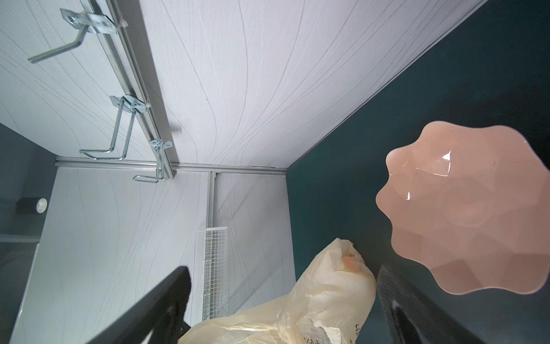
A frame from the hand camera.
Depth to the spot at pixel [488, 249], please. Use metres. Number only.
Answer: 0.292
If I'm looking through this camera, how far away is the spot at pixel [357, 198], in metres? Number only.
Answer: 0.562
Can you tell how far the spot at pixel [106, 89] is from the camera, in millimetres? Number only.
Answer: 408
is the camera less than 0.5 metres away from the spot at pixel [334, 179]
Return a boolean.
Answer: false
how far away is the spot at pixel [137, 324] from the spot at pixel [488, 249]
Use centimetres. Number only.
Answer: 43.4
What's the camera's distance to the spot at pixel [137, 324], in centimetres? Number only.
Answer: 6.6
